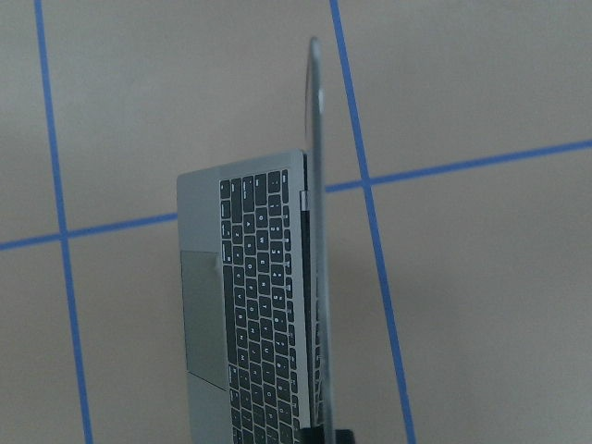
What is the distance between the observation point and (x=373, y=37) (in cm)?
49.9

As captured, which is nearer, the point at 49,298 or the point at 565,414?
the point at 565,414

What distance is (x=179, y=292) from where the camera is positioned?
0.51 metres

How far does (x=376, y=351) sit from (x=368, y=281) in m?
0.08

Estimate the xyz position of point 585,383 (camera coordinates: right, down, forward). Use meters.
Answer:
(0.319, 0.175, 0.469)

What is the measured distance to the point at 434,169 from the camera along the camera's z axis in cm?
48.7

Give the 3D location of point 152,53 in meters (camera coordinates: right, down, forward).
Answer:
(-0.176, -0.209, 0.524)

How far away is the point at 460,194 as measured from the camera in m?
0.48

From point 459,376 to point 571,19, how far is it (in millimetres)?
423

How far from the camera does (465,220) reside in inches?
19.01

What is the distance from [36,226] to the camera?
52.0cm

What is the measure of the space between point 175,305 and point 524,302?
15.65 inches

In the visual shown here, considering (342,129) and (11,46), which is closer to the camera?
(342,129)

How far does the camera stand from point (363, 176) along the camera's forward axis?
491 millimetres

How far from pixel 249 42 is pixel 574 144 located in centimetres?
39.2

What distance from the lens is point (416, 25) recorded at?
1.629 feet

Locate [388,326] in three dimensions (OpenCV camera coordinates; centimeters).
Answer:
(10.4, 11.6, 48.1)

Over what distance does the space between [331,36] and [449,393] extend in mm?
428

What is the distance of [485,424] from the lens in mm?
472

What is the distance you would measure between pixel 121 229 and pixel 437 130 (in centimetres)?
38.7
